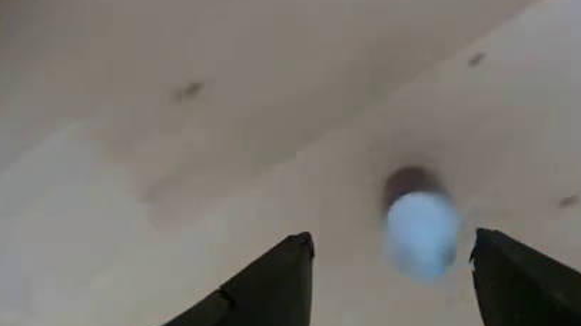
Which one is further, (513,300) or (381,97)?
(381,97)

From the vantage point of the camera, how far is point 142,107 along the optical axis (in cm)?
13.8

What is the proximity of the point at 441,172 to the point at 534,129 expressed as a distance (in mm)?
28

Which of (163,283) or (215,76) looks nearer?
(215,76)

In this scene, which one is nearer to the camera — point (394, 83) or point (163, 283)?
point (394, 83)

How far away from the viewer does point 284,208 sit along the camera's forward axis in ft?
0.458

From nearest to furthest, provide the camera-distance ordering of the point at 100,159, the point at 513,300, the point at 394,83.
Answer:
1. the point at 513,300
2. the point at 394,83
3. the point at 100,159

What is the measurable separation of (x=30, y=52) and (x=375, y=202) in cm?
10.6

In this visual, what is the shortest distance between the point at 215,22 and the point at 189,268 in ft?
0.248

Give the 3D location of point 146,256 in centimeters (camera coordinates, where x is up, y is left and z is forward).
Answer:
(-3.0, 4.5, 15.2)

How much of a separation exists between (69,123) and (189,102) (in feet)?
0.121

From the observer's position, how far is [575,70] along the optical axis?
0.115 meters

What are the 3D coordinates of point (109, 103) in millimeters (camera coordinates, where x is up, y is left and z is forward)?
(17, 51, 139)

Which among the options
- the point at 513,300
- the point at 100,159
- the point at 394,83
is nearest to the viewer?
the point at 513,300

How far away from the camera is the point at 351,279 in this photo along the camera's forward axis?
0.143m

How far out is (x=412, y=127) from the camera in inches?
4.98

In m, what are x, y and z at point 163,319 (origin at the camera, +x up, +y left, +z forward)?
(-0.052, 0.041, 0.158)

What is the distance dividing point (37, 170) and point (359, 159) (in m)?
0.097

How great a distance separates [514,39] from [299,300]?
3.38 inches

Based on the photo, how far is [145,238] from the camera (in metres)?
0.150

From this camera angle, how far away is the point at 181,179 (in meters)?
0.142

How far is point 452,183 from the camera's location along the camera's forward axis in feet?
0.423

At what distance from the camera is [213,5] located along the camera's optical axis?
4.97 inches
